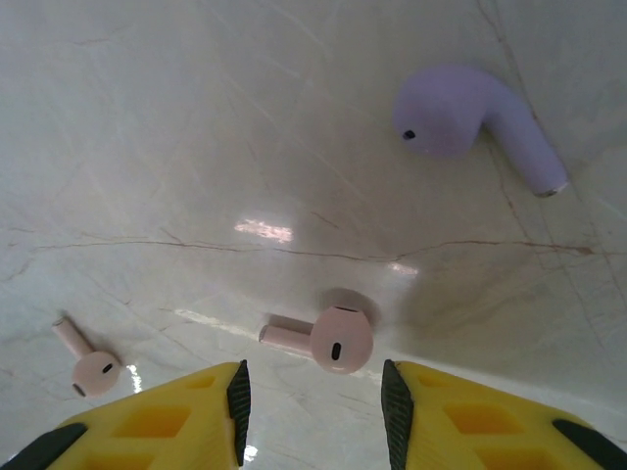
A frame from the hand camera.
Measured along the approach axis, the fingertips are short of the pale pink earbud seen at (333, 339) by 9 mm.
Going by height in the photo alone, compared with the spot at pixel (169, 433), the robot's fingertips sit higher.
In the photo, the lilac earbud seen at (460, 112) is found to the right of the gripper.
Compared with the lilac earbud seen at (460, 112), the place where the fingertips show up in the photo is lower.
